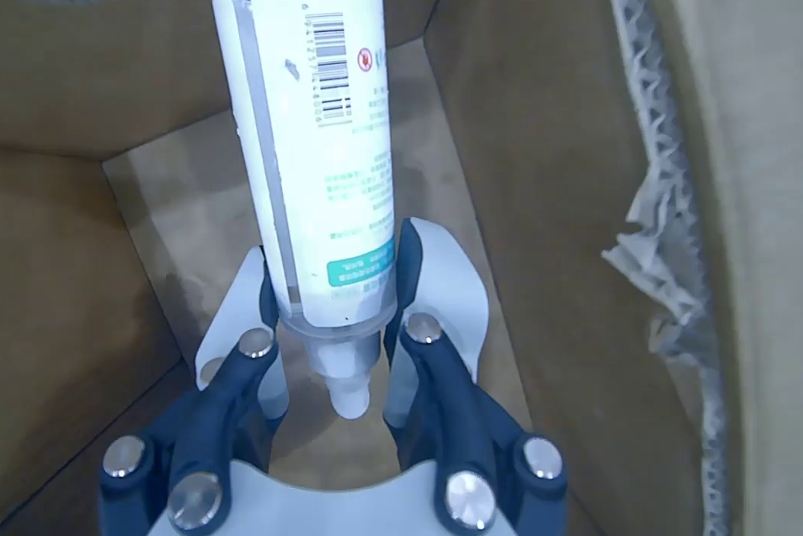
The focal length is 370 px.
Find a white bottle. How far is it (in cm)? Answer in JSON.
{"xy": [298, 4], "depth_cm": 7.5}
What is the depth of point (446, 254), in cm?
10.6
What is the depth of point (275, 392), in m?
0.090
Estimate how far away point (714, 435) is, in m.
0.084
